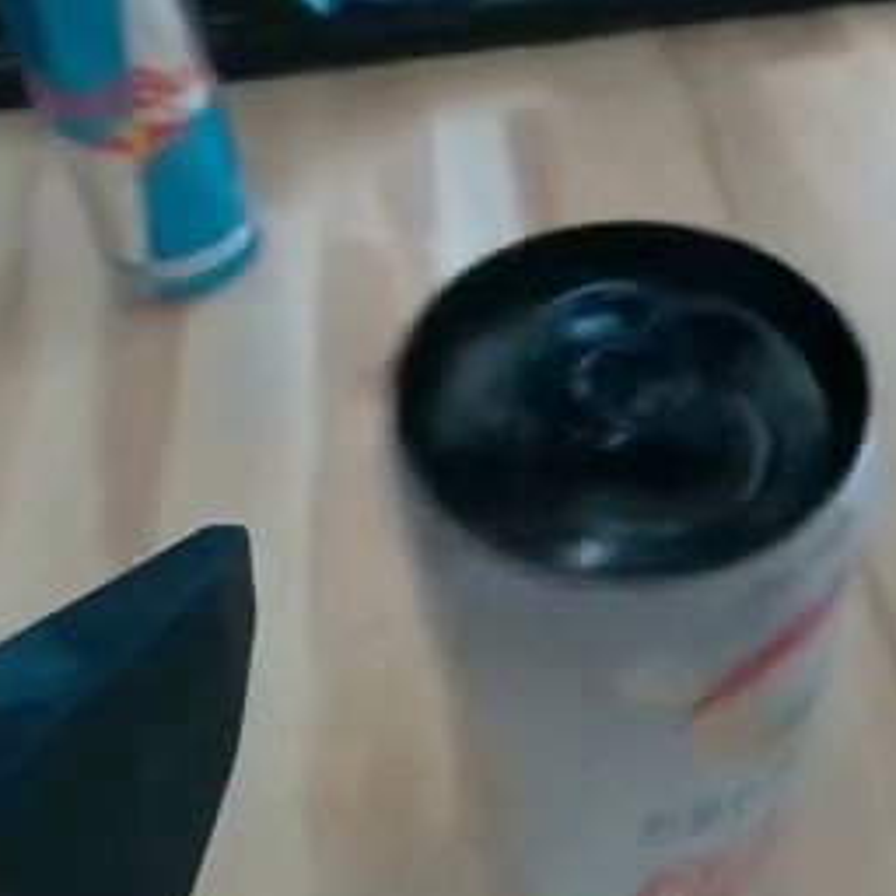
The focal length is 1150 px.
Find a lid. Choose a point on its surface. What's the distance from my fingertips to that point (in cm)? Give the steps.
Where the fingertips would meet: at (629, 594), depth ≈ 10.9 cm
Lid: at (631, 383), depth ≈ 13.0 cm
Ahead = object depth - fingertip depth = 13.0 - 10.9 = 2.1 cm
Right of the fingertips ≈ 0.2 cm
Down from the fingertips ≈ -2.0 cm
Straight-line distance = sqrt(ahead^2 + right^2 + down^2) = sqrt(2.1^2 + 0.2^2 + (-2.0)^2) = 2.9 cm
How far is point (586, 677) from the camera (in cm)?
12.6
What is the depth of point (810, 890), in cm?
24.0
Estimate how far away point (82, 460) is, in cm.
33.9
